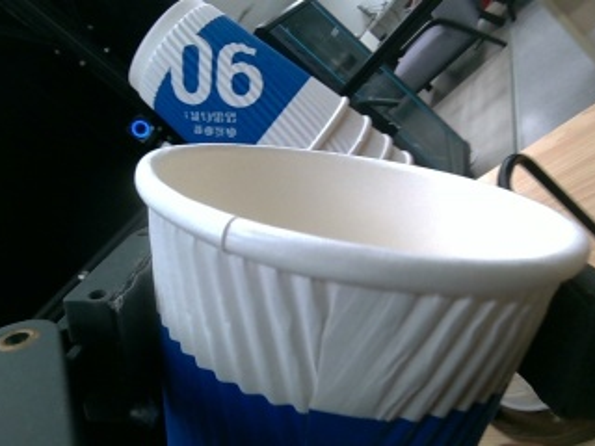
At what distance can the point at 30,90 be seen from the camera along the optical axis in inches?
55.22

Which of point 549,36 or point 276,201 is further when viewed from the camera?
point 549,36

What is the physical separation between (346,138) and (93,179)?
142.6 centimetres

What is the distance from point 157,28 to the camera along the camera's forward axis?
0.592 feet

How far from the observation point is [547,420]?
23.0cm

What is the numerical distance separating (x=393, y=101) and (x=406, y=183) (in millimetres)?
1591

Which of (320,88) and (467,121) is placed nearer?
(320,88)

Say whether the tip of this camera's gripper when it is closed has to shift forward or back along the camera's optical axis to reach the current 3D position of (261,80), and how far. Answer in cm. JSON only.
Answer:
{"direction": "forward", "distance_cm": 7.3}

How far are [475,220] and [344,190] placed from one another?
1.68 inches

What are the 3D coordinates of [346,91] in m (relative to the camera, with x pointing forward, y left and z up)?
(1.211, -0.148, 0.393)

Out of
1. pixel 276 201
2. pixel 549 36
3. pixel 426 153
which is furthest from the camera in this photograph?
pixel 549 36

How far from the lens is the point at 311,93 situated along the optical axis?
193 mm

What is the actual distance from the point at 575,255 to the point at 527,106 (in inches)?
88.38

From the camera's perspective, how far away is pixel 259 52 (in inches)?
7.51

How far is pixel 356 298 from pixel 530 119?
2.148 meters

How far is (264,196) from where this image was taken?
0.120 meters

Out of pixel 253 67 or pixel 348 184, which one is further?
pixel 253 67

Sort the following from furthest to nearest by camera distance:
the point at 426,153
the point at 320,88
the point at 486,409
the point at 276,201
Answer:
1. the point at 426,153
2. the point at 320,88
3. the point at 276,201
4. the point at 486,409

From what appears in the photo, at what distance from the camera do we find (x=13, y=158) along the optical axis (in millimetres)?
1302

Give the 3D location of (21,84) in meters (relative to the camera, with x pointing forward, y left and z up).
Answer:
(1.375, 0.949, 0.476)

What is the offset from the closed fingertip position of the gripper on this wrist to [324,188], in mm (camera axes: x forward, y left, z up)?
(17, 0, 17)

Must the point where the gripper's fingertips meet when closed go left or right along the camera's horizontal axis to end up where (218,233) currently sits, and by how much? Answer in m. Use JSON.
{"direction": "left", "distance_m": 0.018}

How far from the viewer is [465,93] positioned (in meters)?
2.801

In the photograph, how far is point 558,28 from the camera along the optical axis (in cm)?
224.3

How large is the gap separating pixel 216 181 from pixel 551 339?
7.9cm

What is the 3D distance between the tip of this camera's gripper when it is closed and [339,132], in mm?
95

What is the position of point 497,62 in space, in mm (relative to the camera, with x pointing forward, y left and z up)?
(2697, -1341, 1080)
